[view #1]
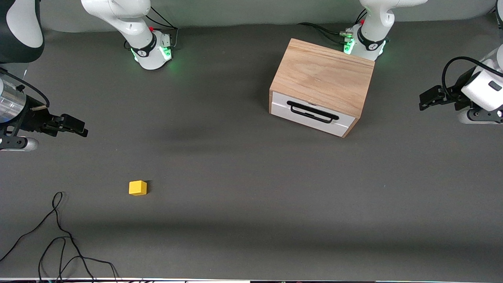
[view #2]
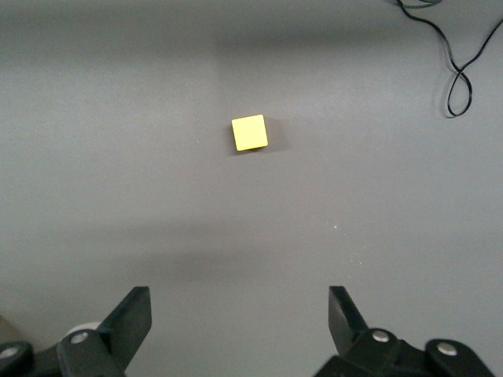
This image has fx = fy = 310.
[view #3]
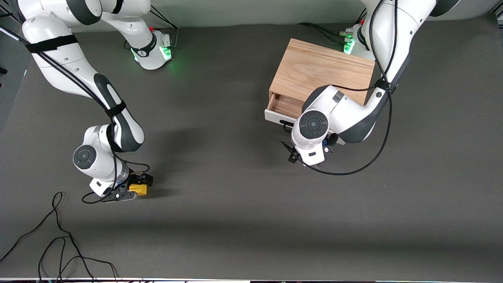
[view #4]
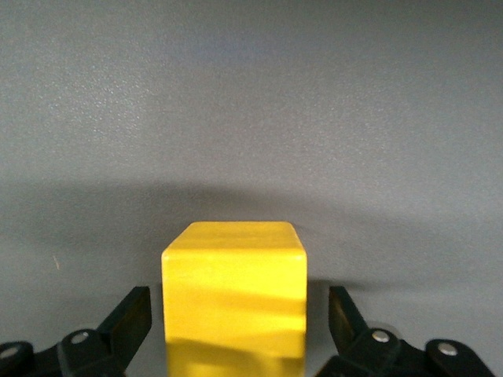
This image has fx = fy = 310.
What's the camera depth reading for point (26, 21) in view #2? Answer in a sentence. Point (26, 21) in view #2 sits 51.6 cm from the camera.
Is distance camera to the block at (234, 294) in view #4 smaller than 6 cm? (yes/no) no
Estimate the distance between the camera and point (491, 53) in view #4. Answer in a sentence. The depth at point (491, 53) in view #4 is 14.5 cm.
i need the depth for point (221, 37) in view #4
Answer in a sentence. Along the camera's viewing axis, point (221, 37) in view #4 is 14.3 cm out.
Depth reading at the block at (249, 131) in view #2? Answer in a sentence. Seen from the camera, the block at (249, 131) in view #2 lies at a depth of 48.4 cm.
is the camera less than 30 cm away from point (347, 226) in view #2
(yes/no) no
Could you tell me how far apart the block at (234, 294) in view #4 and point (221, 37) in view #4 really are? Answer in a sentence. The straight-line distance between the block at (234, 294) in view #4 and point (221, 37) in view #4 is 11.6 cm.
